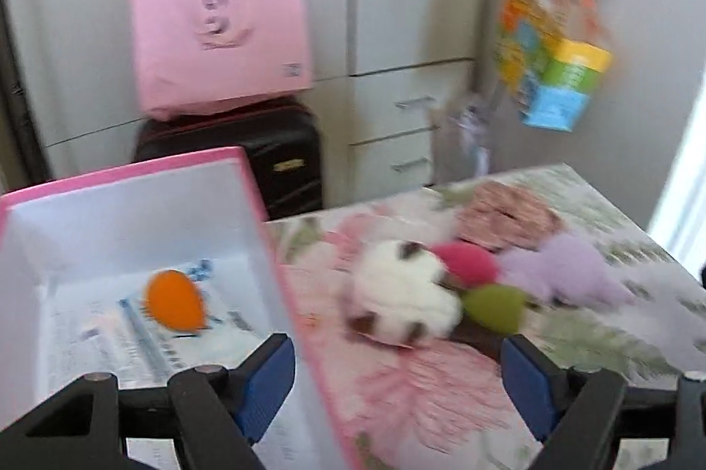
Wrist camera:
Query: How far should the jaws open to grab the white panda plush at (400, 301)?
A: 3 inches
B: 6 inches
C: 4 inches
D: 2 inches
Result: A
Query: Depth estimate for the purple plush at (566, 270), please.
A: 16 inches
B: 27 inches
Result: A
